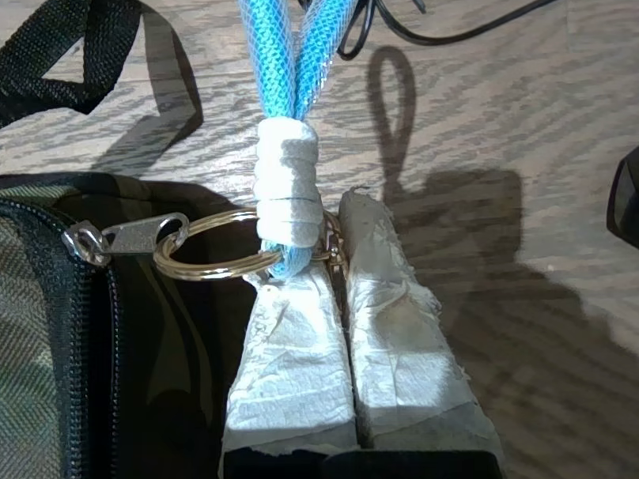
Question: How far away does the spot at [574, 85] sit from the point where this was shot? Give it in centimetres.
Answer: The depth is 27.6 centimetres.

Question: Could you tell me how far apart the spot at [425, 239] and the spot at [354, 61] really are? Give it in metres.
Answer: That's roughly 0.105 metres.

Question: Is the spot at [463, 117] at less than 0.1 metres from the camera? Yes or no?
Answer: No

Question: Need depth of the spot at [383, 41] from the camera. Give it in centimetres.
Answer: Its depth is about 27.9 centimetres.

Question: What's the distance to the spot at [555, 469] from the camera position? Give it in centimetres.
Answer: Roughly 28.3 centimetres from the viewpoint.

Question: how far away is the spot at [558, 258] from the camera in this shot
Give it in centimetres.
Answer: The spot at [558, 258] sits about 28.0 centimetres away.

